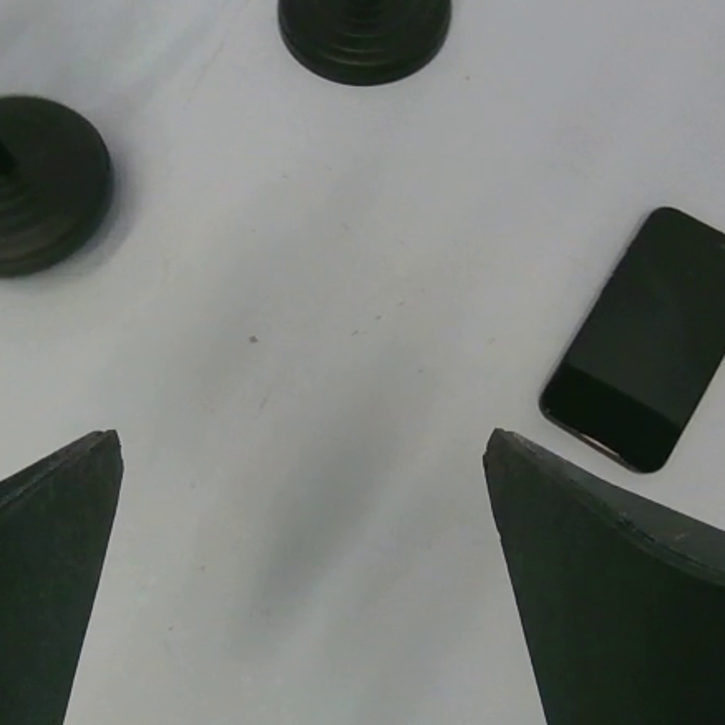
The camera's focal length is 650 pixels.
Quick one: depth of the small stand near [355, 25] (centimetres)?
Depth: 40.4 centimetres.

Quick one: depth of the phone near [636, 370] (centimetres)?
Depth: 34.6 centimetres.

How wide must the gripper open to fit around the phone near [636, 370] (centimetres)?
7.1 centimetres wide.

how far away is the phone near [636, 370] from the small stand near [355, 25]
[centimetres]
roughly 26.7 centimetres

